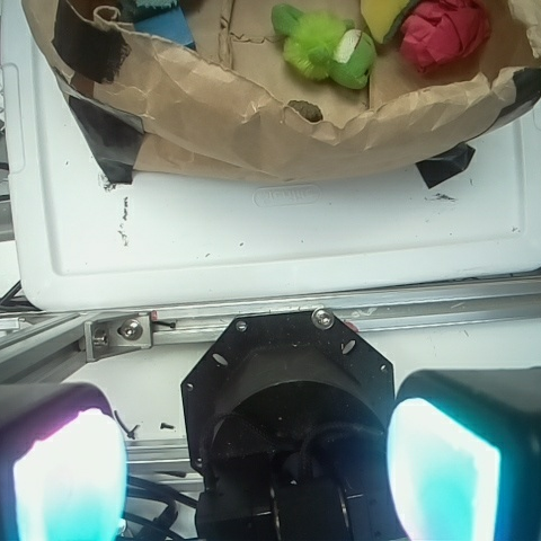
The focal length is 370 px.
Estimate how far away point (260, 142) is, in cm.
16.3
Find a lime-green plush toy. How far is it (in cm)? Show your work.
Position in the image: (324, 45)
Edges: (286, 38), (373, 58)
Apparent size = √((373 − 286)² + (58 − 38)²) = 89 px
Real size ≈ 6.0 cm
Depth = focal length × real size / apparent size = 370 × 6.0 / 89 = 24.9 cm
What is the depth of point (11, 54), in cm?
28.1
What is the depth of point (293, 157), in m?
0.169
